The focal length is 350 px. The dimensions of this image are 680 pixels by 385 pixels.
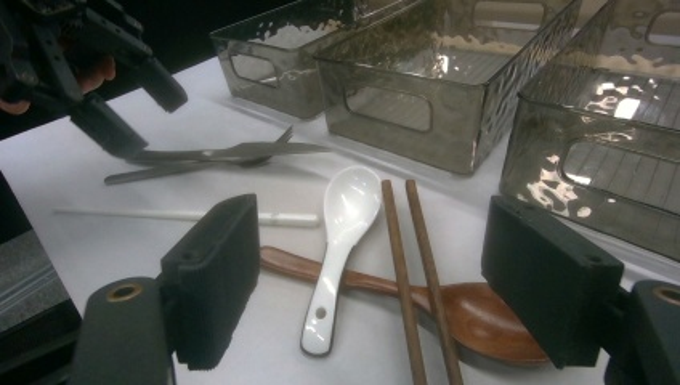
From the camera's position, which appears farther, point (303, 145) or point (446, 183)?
point (303, 145)

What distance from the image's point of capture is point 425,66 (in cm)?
44.1

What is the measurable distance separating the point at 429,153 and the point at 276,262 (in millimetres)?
146

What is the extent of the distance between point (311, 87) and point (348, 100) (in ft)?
0.223

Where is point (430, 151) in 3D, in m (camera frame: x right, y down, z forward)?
(0.072, -0.032, 0.276)

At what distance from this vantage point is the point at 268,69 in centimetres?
36.6

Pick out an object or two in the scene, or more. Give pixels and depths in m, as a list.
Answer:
- knife (217, 156): 0.319 m
- wooden spoon (483, 315): 0.168 m
- white ceramic spoon (345, 217): 0.239 m

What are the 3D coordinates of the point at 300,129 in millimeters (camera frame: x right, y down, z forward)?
(-40, -66, 364)

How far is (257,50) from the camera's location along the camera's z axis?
14.06 inches

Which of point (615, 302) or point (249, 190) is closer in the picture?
point (615, 302)

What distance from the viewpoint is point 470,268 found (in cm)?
21.0

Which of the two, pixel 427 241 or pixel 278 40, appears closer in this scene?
pixel 427 241

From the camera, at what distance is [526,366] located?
164 millimetres

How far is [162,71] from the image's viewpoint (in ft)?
0.922

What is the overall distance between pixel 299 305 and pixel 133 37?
0.778 ft

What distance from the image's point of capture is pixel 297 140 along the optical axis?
1.141 ft

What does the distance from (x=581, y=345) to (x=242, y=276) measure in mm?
75

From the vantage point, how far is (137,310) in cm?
5.7
